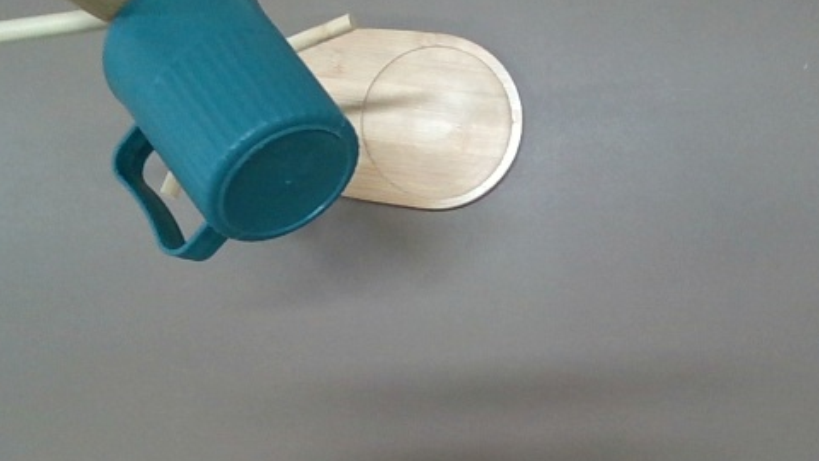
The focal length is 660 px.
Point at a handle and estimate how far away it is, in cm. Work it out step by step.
Location: (133, 149)
Endpoints: (118, 148), (206, 259)
Span in pixels = √((206 - 118)² + (259 - 148)²) = 142 px
True span ≈ 6.7 cm
Distance = focal length · true span / span in pixels = 660 · 6.7 / 142 = 31.1 cm
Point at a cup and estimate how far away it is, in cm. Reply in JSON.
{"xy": [220, 98], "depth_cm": 26.5}
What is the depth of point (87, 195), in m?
0.55
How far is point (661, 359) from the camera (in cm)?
53.5
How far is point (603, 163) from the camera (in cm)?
52.4
